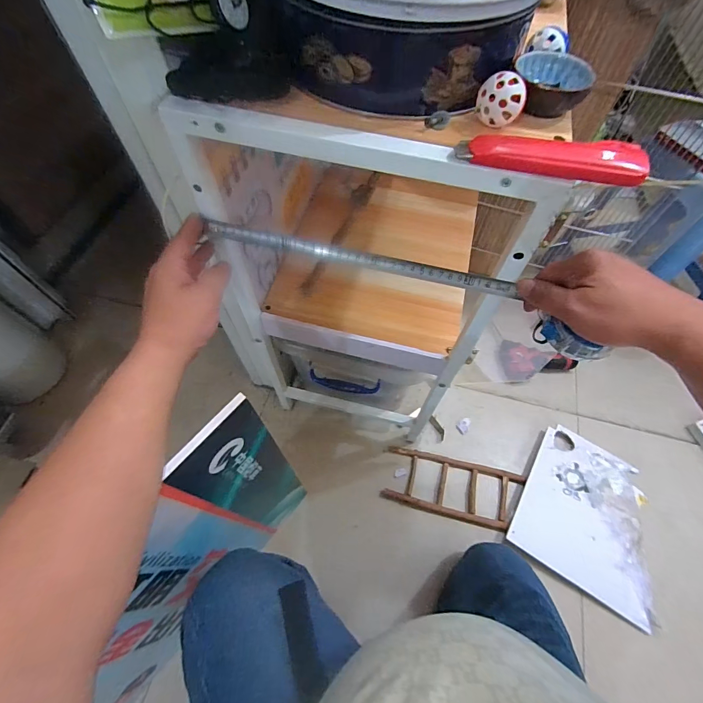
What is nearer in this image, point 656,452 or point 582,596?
point 582,596

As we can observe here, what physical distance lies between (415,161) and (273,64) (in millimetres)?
174

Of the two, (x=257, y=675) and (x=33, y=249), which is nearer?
(x=257, y=675)

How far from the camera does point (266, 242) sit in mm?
409

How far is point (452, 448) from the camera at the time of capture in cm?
92.5

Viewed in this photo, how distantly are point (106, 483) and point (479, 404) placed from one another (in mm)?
852

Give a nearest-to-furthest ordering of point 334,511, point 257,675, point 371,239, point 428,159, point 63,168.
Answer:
point 428,159 → point 257,675 → point 371,239 → point 334,511 → point 63,168

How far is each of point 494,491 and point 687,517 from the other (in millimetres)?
446

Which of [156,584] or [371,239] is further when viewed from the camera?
[371,239]

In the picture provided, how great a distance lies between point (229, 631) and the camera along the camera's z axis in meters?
0.450

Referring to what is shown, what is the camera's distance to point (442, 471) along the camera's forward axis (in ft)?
2.923

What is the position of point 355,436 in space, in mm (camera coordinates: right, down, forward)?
(11, 207, 927)

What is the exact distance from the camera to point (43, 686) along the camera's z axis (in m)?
0.214

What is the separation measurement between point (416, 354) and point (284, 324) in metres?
0.218

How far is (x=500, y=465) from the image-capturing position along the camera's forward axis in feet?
2.984

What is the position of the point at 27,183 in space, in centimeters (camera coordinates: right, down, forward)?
(-94.4, -49.1, 109.9)

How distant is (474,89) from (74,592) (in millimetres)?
457

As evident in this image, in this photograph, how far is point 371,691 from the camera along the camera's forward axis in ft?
0.980

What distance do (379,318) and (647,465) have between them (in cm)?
81.0

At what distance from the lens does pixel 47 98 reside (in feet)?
3.513

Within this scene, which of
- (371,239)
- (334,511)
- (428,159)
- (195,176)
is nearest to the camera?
(428,159)

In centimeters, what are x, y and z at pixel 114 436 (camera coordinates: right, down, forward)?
(-18.2, 6.5, 29.3)

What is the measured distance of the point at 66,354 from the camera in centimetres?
103.3
